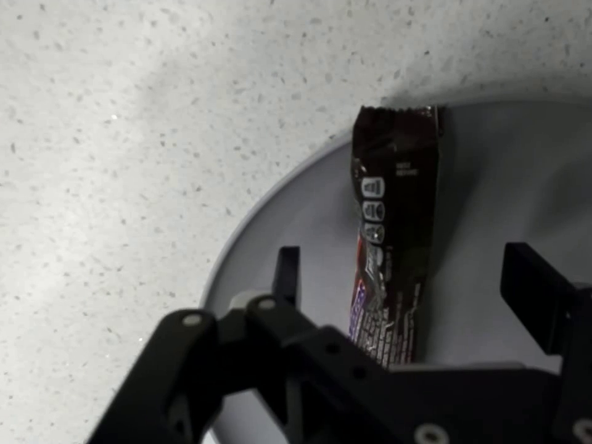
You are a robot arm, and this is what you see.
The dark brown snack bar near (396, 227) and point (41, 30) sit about 0.155 m from each other.
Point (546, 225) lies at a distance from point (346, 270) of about 0.087 m.
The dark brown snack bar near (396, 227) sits 0.157 m from the camera.
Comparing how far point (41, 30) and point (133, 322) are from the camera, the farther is point (133, 322).
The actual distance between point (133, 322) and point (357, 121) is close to 0.153 m.
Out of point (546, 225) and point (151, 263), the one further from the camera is point (151, 263).
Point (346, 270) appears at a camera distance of 0.202 m.
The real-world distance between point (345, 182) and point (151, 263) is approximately 0.100 m.
